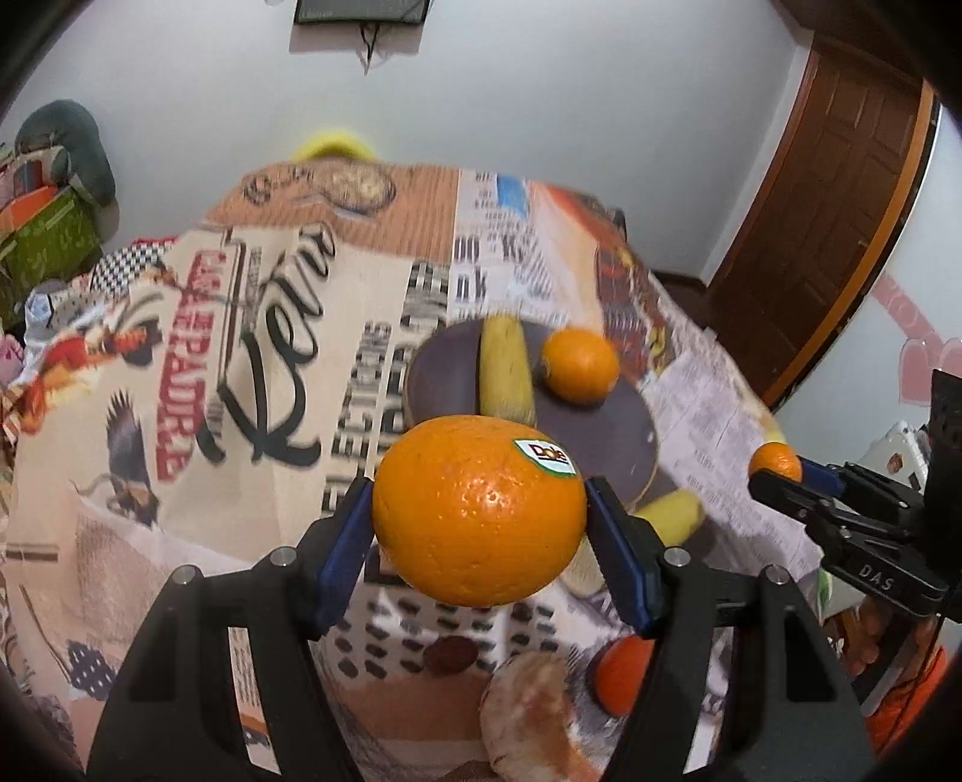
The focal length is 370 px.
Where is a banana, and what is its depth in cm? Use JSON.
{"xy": [505, 373], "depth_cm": 24.5}
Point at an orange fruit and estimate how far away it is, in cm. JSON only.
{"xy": [623, 674], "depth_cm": 12.6}
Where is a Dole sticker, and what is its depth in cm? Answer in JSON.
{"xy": [547, 457], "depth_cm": 10.6}
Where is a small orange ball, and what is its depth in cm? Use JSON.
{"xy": [776, 459], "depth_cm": 15.6}
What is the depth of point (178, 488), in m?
0.15
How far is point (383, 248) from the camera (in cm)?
38.7
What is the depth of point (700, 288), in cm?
200.5
